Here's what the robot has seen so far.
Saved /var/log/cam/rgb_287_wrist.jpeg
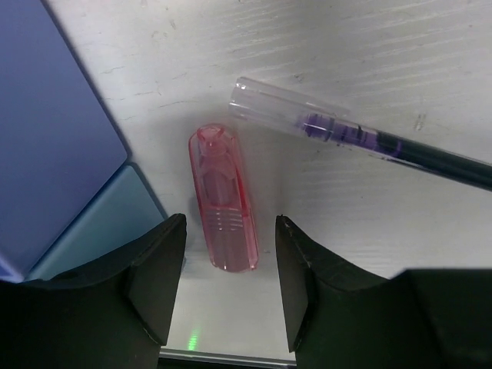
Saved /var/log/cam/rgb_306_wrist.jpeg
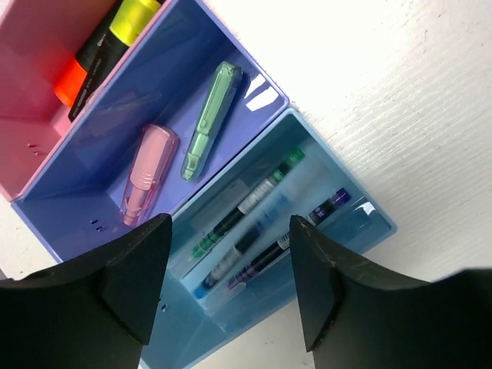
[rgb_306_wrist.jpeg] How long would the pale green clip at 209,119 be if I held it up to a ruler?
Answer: 8.4cm
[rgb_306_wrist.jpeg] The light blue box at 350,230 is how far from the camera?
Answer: 17.3cm
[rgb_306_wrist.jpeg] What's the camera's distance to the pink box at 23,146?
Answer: 21.7cm
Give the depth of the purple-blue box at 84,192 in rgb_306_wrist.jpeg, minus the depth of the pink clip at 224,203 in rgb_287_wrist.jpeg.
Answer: 9.2cm
